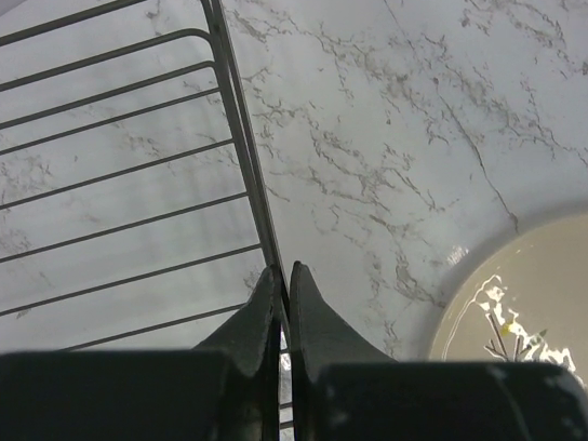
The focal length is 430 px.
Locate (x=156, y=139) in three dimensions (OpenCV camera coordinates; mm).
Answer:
(-86, -50, 263)

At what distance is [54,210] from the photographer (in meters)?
0.267

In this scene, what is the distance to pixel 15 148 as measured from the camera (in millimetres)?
268

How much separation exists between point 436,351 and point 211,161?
179mm

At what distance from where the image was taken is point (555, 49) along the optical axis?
24.8cm

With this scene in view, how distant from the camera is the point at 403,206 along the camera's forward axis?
25.5 cm

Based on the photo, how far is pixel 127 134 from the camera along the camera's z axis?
264mm

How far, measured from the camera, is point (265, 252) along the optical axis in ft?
0.851

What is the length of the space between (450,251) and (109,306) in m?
0.214

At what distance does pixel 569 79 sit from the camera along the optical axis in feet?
0.814

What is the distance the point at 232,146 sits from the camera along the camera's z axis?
26.0 cm

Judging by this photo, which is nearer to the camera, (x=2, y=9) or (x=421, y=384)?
(x=421, y=384)

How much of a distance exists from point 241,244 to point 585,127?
0.216 metres

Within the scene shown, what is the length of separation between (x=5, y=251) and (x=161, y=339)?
116mm

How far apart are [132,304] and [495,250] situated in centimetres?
22.5

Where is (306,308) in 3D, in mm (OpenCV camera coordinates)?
(3, 21, 100)

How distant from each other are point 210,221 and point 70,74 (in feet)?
0.423

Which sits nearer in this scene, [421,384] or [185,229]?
[421,384]

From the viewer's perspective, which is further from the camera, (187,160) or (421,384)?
(187,160)

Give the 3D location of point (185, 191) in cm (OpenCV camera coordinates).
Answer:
(-6.7, -1.8, 26.3)

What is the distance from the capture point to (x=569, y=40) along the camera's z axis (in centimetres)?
24.8
